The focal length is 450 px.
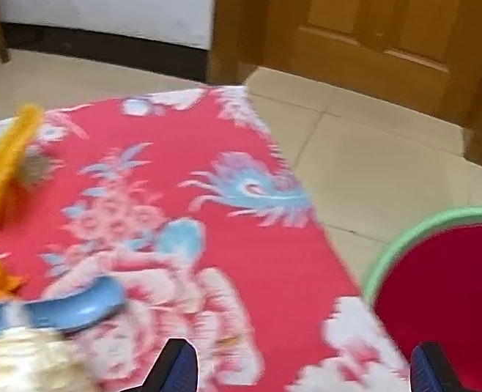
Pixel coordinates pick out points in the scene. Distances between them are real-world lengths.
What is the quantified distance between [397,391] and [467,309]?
0.769 feet

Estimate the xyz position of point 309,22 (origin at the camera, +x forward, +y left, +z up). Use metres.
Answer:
(1.482, -0.222, 0.603)

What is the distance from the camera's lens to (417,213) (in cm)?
112.2

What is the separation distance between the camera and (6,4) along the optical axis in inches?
64.29

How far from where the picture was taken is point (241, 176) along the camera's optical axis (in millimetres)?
320

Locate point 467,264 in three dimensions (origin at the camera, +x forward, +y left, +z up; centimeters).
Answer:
(35.7, -19.7, -5.9)

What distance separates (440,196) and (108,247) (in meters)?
1.112

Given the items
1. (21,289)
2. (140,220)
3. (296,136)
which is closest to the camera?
(21,289)

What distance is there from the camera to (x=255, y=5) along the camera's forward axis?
1.415 meters

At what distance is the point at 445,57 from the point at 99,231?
1.413 metres

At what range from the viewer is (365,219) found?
1098 mm

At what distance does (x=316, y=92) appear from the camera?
154.2 centimetres

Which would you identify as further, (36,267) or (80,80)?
(80,80)

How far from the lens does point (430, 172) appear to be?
125.5 cm

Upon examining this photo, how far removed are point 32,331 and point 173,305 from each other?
8.8 cm

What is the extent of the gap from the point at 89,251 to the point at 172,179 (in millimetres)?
81

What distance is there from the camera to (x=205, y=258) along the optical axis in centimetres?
26.1

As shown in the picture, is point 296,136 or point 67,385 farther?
point 296,136

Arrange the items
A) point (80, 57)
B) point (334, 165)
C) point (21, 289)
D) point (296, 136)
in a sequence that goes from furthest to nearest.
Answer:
point (80, 57) > point (296, 136) > point (334, 165) > point (21, 289)

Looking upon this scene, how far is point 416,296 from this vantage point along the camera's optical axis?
36.5 cm

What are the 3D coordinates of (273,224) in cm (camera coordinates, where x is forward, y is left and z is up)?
(28.5, -2.0, -1.8)

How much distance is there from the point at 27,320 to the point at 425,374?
17.2cm

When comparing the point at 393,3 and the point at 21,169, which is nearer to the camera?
the point at 21,169
